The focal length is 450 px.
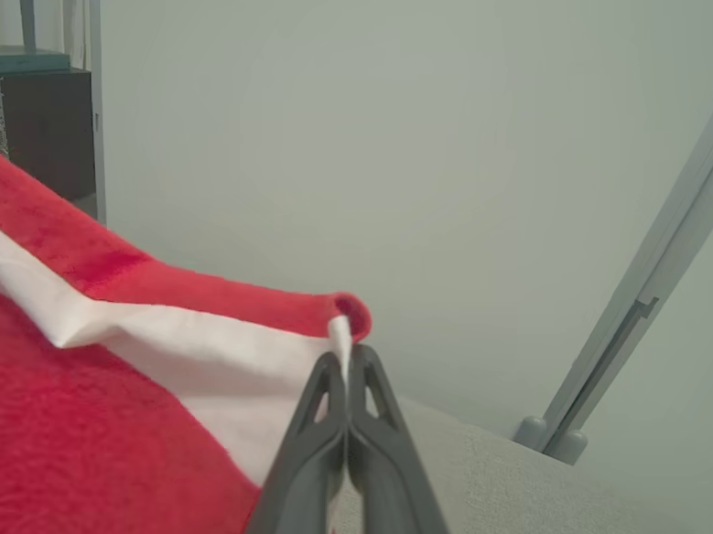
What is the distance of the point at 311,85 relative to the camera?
71.3 centimetres

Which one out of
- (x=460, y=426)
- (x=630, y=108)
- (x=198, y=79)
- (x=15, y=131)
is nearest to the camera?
(x=460, y=426)

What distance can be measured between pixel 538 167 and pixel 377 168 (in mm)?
230

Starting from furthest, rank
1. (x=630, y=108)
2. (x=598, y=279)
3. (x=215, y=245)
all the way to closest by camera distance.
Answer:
(x=215, y=245) > (x=598, y=279) > (x=630, y=108)

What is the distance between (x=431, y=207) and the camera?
27.90 inches

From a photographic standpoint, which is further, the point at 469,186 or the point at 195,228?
the point at 195,228

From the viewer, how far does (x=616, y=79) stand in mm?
584

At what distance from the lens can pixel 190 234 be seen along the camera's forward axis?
87.8 centimetres

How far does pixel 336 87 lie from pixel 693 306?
595mm

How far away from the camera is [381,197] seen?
0.730 m

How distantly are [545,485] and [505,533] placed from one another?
0.321 ft

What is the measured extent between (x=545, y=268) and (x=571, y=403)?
242mm

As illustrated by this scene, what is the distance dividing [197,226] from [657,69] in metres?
0.743

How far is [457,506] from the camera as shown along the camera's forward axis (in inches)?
14.89

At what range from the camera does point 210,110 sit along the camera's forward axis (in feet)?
2.565

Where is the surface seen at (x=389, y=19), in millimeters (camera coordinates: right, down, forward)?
(43, -331, 649)

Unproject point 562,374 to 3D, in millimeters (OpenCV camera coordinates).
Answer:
(331, 174, 720)

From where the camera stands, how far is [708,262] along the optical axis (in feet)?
1.994

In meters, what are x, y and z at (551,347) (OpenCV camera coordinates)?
(0.307, 0.128, 0.713)

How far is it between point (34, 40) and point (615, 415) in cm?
196.8

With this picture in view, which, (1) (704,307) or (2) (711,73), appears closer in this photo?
(2) (711,73)

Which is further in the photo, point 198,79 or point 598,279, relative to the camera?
point 198,79

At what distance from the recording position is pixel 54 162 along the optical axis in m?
1.596
